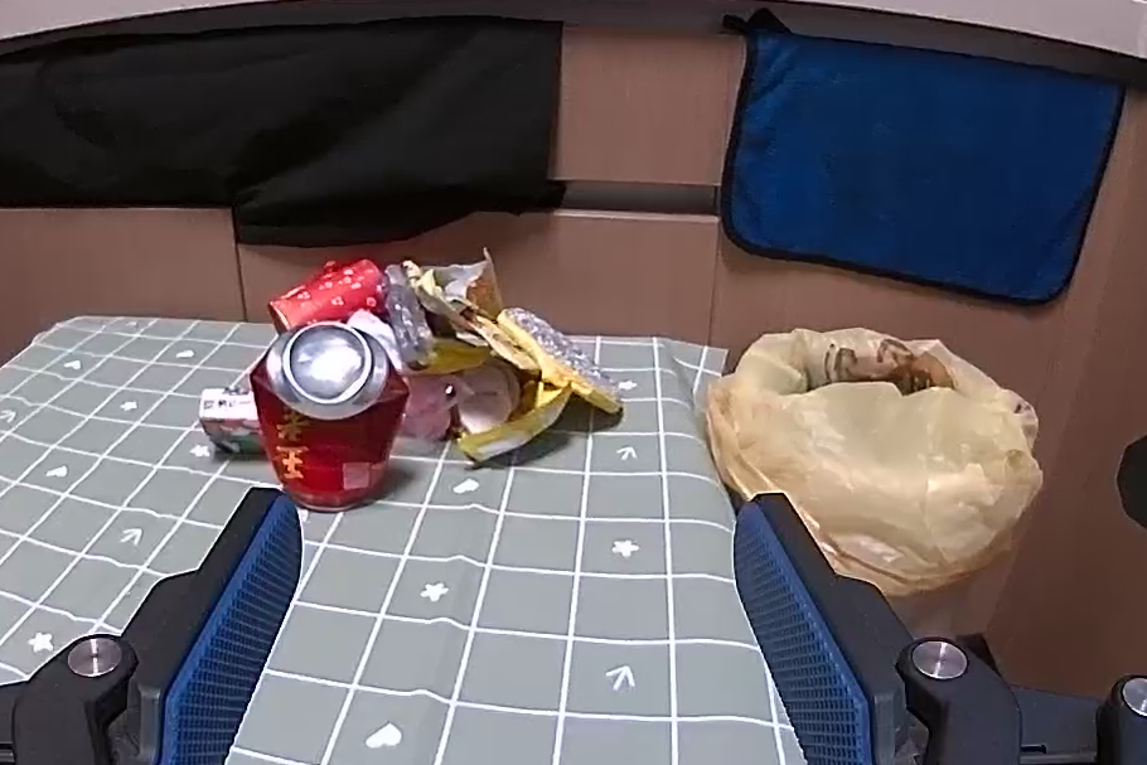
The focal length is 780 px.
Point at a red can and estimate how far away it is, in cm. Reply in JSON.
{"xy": [325, 458], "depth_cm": 42.7}
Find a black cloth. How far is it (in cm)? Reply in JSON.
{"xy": [333, 134], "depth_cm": 63.5}
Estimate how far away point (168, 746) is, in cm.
6.4
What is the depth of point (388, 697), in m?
0.309
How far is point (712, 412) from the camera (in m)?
0.543
